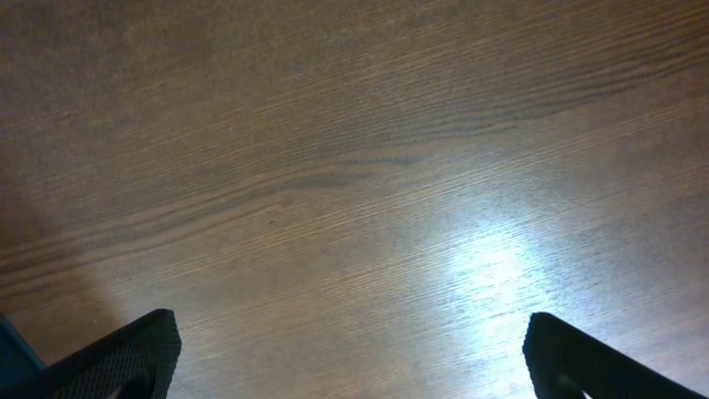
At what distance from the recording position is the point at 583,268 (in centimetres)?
30.1

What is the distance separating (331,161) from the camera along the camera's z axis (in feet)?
0.84

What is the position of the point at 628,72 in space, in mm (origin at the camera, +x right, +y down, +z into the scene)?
(200, -91, 257)

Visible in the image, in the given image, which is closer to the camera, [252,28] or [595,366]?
[595,366]

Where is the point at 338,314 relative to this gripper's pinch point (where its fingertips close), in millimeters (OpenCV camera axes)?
(-10, 60, 198)

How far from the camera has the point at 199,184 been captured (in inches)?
10.02

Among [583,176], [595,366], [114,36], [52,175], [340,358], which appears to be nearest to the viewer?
[595,366]

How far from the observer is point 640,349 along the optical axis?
33.0 cm

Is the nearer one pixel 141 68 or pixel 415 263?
pixel 141 68

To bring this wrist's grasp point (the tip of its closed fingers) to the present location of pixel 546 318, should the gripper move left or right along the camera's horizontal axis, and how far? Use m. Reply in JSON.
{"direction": "right", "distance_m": 0.048}

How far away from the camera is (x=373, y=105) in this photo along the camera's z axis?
0.25 metres

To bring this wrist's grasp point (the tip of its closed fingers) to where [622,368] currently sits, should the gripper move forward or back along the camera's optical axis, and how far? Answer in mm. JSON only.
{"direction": "back", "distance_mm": 30}

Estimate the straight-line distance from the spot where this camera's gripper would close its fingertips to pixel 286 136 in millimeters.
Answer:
179

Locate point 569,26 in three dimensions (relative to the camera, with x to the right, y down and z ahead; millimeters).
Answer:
(150, -118, 245)

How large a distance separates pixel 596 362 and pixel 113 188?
0.930 feet

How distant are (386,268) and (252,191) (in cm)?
11.9

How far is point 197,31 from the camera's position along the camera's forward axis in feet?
0.75

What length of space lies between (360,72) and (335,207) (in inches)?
3.82

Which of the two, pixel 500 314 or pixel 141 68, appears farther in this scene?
pixel 500 314

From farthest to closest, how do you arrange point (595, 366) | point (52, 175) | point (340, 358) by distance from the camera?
1. point (340, 358)
2. point (52, 175)
3. point (595, 366)

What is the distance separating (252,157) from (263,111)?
0.03 meters

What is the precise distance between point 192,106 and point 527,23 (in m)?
0.23

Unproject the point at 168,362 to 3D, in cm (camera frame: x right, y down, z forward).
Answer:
(-4.6, 4.2, 9.1)

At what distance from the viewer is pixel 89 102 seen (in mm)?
234

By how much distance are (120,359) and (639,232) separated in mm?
363

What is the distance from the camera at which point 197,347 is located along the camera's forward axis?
29.1 centimetres

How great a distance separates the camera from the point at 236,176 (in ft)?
0.84
